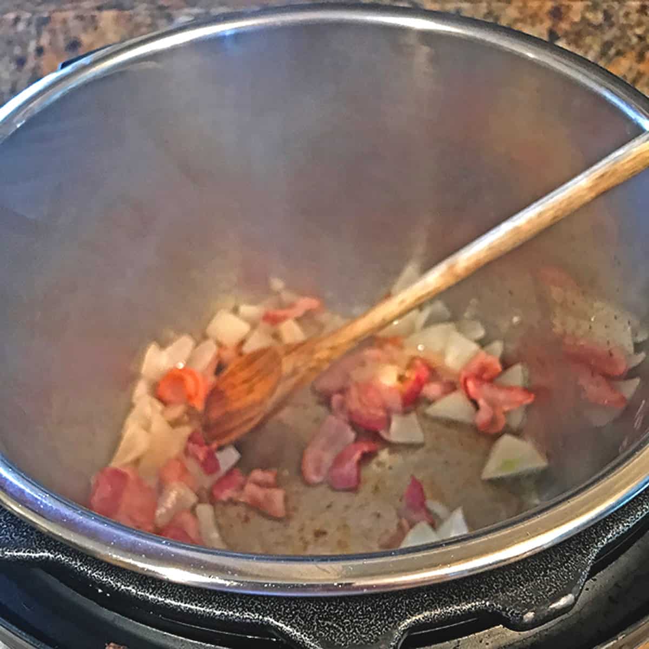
Prompt: I'm about to grab the bacon piece at (494, 402). How wide is it? Answer in a sentence.
Response: Side to side, the width of the bacon piece at (494, 402) is about 2.5cm.

Prompt: Please estimate how far the red bacon bit at (325, 448) lies from the bacon piece at (494, 402). Answer in a sentence.
Response: In the real scene, the red bacon bit at (325, 448) and the bacon piece at (494, 402) are separated by 6.9cm, point to point.

Prompt: depth from camera for the bacon piece at (494, 402)
Answer in a sentence.
Response: The distance from the camera to the bacon piece at (494, 402) is 46.6cm.

